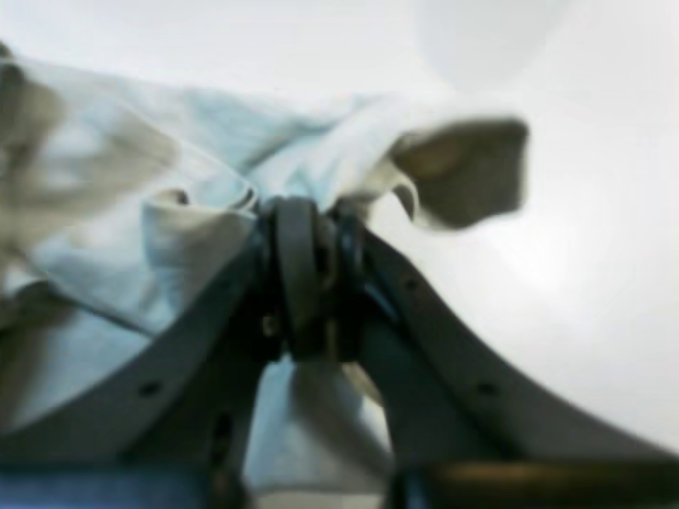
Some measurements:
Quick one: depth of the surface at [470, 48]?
approx. 23.9 centimeters
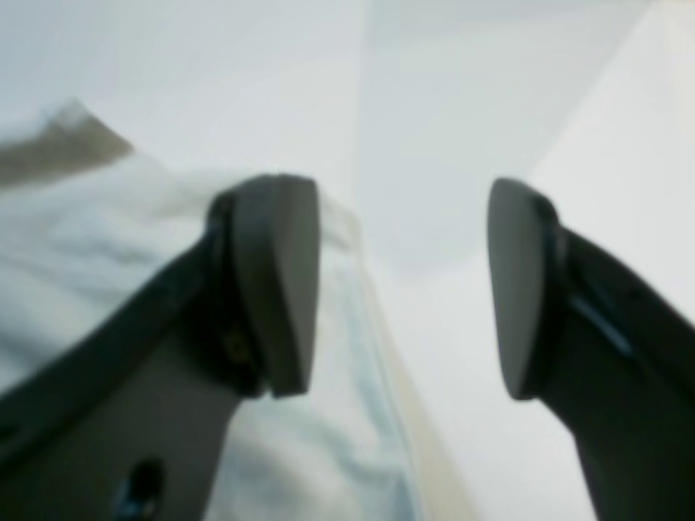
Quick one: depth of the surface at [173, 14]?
approx. 31.6 centimeters
